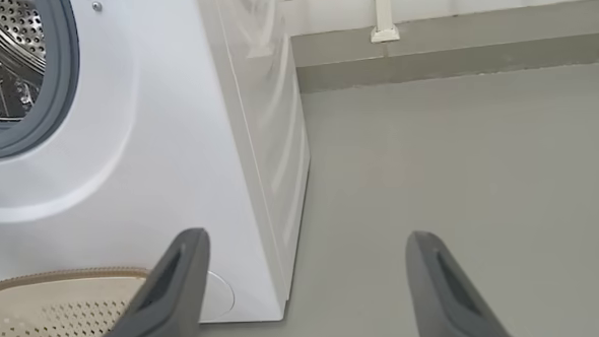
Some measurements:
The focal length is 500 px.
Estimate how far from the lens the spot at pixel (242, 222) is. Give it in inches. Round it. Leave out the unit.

21

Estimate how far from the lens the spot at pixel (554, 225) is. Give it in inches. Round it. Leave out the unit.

28

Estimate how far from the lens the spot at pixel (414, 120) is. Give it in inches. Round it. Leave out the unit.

41

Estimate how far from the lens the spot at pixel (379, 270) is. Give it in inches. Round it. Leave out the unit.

28

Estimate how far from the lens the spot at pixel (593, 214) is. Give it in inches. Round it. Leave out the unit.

28

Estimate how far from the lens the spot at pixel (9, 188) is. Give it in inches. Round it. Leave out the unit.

22

